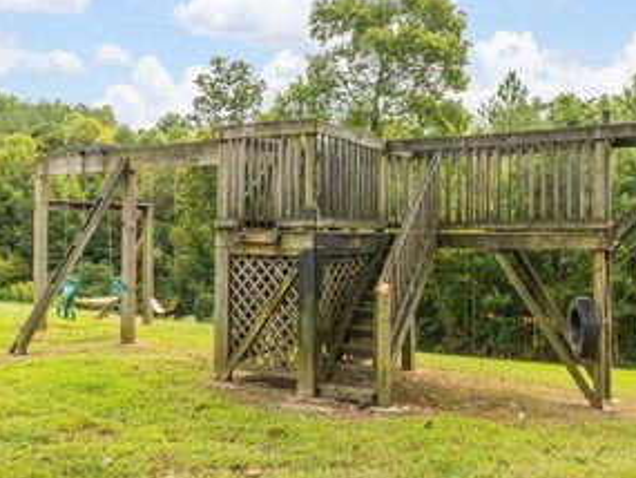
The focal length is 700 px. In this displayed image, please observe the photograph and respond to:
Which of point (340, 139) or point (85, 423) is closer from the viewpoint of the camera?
point (85, 423)

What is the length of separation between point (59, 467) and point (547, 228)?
511 centimetres

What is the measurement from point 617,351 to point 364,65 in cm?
1043

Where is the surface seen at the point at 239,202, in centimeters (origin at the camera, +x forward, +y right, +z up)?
(786, -85, 41)

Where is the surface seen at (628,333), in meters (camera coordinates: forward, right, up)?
(16.67, 7.51, -2.28)

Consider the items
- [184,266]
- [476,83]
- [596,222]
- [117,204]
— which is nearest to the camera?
[596,222]

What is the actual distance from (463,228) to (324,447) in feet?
11.3

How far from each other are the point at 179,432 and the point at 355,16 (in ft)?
54.5

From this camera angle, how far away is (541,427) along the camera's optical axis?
6.10 metres

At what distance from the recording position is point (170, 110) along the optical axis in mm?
39993

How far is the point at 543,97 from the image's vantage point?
25.6m

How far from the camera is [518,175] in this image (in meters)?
7.69

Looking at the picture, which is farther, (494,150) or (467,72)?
(467,72)

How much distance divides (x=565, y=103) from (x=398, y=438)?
17.5 metres

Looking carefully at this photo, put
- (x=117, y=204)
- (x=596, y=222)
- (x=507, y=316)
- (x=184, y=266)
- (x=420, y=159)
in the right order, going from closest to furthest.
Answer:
1. (x=596, y=222)
2. (x=420, y=159)
3. (x=117, y=204)
4. (x=507, y=316)
5. (x=184, y=266)

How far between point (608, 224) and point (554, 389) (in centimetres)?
245

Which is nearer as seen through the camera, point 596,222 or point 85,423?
point 85,423

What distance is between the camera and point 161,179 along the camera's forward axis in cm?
3095

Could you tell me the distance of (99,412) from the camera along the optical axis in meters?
6.25

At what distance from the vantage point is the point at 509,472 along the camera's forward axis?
4.72 meters

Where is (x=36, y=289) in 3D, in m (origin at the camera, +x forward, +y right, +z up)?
(11.54, -4.48, -0.80)

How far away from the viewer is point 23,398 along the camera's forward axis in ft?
22.0

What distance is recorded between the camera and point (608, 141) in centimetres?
705
